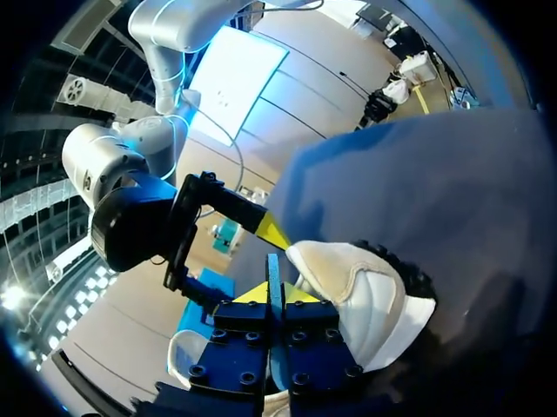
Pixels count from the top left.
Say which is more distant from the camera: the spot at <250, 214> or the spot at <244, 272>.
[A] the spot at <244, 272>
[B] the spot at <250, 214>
A
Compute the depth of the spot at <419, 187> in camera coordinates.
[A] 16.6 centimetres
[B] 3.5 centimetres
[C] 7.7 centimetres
A
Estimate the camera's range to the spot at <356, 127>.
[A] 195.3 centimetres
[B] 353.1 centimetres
A
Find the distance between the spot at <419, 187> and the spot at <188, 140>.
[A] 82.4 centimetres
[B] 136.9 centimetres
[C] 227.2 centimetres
C
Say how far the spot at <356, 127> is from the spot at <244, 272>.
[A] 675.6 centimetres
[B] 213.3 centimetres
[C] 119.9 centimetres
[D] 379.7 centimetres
B
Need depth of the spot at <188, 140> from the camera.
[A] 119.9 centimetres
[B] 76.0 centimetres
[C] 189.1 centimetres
C
